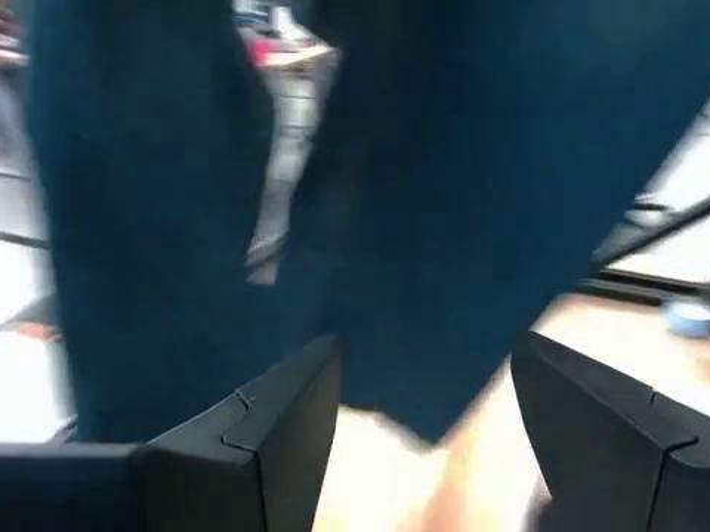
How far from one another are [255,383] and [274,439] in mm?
18

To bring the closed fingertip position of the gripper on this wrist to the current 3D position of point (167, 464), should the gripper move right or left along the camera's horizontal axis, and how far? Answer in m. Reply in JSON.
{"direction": "left", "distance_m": 0.031}

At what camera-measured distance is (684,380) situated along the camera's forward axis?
24.34 inches

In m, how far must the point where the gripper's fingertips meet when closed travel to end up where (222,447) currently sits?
0.059

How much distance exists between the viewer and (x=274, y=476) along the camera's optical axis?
0.206 feet

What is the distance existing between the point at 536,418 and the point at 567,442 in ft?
0.038

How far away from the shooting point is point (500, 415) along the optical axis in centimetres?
56.8

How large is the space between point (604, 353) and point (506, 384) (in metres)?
0.172

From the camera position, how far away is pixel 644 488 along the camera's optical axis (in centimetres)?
5.9

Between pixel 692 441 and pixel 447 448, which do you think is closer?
pixel 692 441

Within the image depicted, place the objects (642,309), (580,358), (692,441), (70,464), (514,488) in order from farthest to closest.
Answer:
(642,309)
(514,488)
(580,358)
(692,441)
(70,464)

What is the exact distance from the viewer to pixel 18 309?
2.155m

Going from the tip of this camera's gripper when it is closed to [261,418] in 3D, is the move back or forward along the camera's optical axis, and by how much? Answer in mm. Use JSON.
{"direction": "back", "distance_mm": 42}

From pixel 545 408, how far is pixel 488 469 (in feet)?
1.551

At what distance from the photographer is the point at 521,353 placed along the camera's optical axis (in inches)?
3.84

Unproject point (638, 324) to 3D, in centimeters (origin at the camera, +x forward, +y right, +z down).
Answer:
(73.1, 44.7, 9.2)

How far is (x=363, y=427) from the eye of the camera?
0.555 metres

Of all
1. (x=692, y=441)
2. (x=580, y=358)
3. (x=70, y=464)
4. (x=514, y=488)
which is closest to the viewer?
(x=70, y=464)

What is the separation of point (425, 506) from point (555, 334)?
362 mm

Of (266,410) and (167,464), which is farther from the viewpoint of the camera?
(266,410)

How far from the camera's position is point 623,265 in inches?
33.45

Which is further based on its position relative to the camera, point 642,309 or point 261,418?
point 642,309

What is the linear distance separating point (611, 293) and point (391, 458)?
1.670ft

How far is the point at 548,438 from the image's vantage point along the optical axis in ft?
0.279

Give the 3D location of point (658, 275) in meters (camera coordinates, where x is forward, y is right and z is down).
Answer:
(0.814, 0.536, 0.017)

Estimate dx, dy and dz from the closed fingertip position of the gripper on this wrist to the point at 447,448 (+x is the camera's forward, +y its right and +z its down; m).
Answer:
(0.418, 0.088, 0.184)

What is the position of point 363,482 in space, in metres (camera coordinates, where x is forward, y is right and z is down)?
(0.491, 0.009, 0.224)
